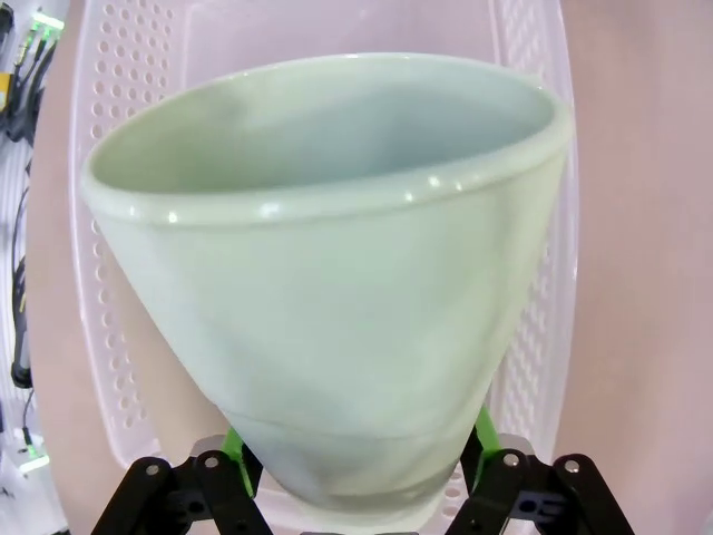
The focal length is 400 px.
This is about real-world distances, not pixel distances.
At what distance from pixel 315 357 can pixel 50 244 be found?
1.118 ft

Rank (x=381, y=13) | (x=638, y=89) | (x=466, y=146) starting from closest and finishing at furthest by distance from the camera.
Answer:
(x=466, y=146) → (x=638, y=89) → (x=381, y=13)

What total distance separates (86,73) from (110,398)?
0.544 feet

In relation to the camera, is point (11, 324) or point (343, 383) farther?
point (11, 324)

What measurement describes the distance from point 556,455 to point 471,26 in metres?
0.244

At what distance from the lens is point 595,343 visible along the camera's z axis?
0.186 m

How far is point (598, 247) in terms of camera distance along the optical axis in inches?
7.19

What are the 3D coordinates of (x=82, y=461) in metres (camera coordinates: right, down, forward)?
(-0.259, 0.169, 0.290)

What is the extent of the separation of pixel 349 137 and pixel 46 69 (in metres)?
0.623

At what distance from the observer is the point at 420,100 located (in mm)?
102

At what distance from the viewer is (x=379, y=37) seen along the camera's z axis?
201 millimetres

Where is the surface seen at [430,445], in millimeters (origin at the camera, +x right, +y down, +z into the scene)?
(16, 38, 88)

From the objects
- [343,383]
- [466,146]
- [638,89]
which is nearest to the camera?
[343,383]

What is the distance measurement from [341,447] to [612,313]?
0.171 metres

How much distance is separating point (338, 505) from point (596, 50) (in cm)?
24.8

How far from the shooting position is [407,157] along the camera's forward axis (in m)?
0.111

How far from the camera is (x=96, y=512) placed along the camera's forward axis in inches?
11.61

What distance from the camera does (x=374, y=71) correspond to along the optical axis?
0.104 metres

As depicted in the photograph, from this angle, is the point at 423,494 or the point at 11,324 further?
the point at 11,324

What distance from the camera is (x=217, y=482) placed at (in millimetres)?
86

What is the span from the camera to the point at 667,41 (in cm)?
15.8

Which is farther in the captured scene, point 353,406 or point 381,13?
point 381,13

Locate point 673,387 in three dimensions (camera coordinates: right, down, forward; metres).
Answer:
(0.179, 0.060, 0.175)
